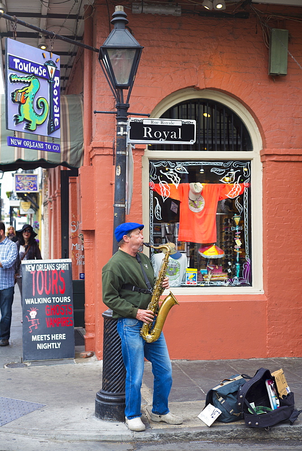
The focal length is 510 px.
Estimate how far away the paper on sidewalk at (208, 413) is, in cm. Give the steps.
Edge pixels: (217, 408), (204, 423)
Physical span ~ 19.6 cm
Apparent span = sqrt((217 - 204)**2 + (423 - 408)**2) = 20 px
Depth = focal length * physical span / apparent span = 510 * 19.6 / 20 = 499.8 cm
